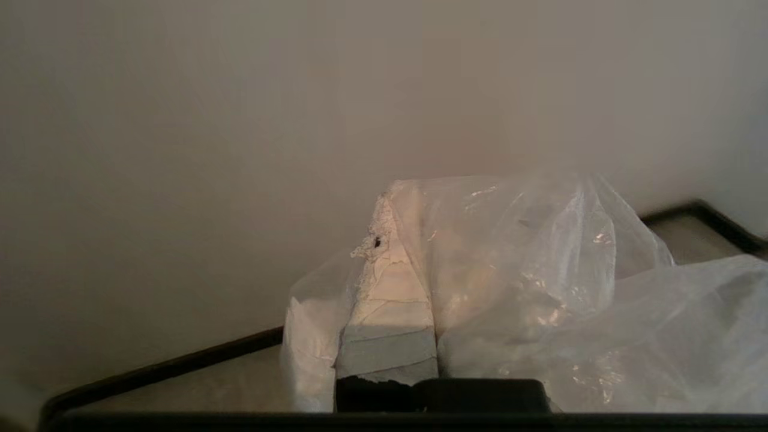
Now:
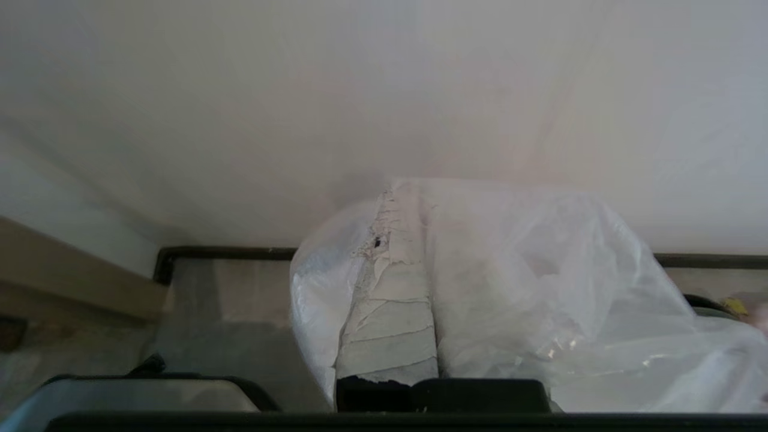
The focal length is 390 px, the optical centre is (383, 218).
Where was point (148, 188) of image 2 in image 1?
[164, 273]
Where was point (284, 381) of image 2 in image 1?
out of view
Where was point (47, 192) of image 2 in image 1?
[79, 272]
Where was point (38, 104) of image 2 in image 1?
[106, 189]
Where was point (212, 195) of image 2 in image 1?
[216, 280]
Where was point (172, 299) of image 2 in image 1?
[154, 402]
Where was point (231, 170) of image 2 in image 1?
[237, 253]
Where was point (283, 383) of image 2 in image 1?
out of view
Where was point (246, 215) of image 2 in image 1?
[242, 305]
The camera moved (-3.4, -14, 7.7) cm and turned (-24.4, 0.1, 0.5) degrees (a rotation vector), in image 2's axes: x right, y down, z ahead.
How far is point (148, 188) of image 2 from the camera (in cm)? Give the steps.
In image 1: (164, 273)
Lens distortion: small
Corrected for the turn = (164, 273) rotated by (24.4, -0.1, -0.5) degrees = (156, 105)
Shift in y = 105 − 188 = -83 px
Pixels from centre = 105 − 218 = -113 px
Depth = (focal length × move down − pixels from centre × move ahead) / shift = (390 × (-14) − (-113) × 7.7) / (-83) = (-5460 − (-870.1)) / (-83) = -4589.9 / (-83) = 55.3 cm
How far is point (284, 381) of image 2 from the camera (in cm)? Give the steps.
In image 1: out of view, so can't triangulate
Depth by eye ≈ 69.5 cm
